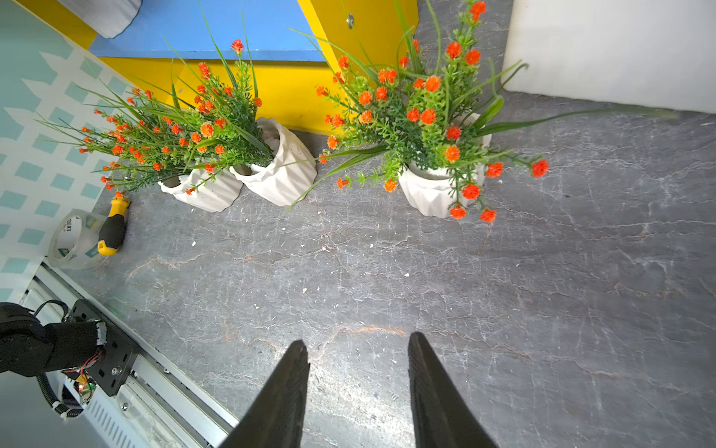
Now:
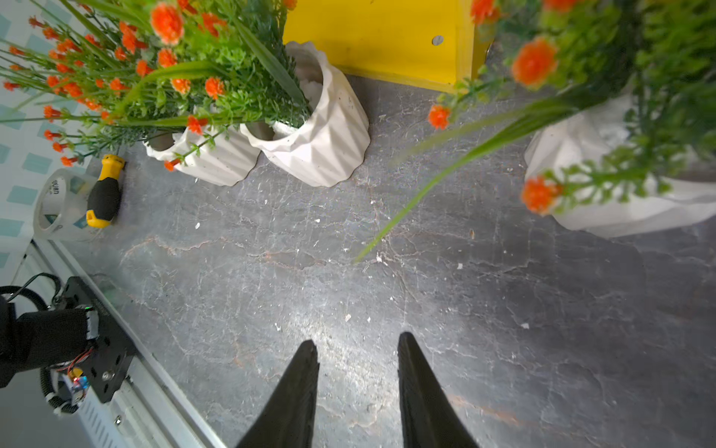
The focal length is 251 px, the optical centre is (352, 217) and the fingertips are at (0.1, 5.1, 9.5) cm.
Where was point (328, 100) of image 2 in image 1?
[283, 150]
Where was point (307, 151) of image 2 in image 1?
[272, 181]
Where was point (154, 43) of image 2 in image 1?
[188, 129]
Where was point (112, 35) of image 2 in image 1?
[154, 121]
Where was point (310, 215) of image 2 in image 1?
[278, 226]
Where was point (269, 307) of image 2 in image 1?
[250, 294]
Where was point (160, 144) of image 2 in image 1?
[171, 183]
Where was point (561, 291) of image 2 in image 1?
[424, 252]
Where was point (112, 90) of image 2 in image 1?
[160, 152]
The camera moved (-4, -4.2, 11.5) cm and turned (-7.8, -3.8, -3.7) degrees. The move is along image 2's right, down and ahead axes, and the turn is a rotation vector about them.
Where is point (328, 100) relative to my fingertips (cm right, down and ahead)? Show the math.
Same point in image 1: (283, 150)
Lens distortion: small
Corrected for the turn = (283, 150) rotated by (7.8, 3.8, 3.7) degrees = (303, 109)
Shift in x = 303 - 328 = -25 px
Pixels from centre = 303 - 352 = -49 px
Depth = (focal length * move right - pixels from centre * move ahead) / shift = (251 * (-4) - (-49) * 11.5) / (-25) = (-1004 - (-563.5)) / (-25) = -440.5 / (-25) = 17.6 cm
Right of the camera ≈ -1.6 cm
Down from the camera ≈ -7.6 cm
Offset = (right, down, depth) - fingertips = (-1.6, -7.6, 17.6) - (0.1, 5.1, 9.5) = (-1.7, -12.7, 8.1) cm
Between the fingers? no
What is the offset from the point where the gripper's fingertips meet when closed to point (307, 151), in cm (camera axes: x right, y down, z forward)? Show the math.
Same point in image 1: (272, 181)
Lens distortion: small
Corrected for the turn = (272, 181) rotated by (7.8, 3.8, 3.7) degrees = (291, 142)
Shift in x = 291 - 307 = -16 px
Pixels from centre = 291 - 352 = -61 px
Depth = (focal length * move right - pixels from centre * move ahead) / shift = (251 * (-4) - (-61) * 11.5) / (-16) = (-1004 - (-701.5)) / (-16) = -302.5 / (-16) = 18.9 cm
Right of the camera ≈ -3.4 cm
Down from the camera ≈ -4.7 cm
Offset = (right, down, depth) - fingertips = (-3.4, -4.7, 18.9) - (0.1, 5.1, 9.5) = (-3.5, -9.8, 9.4) cm
Between the fingers? no
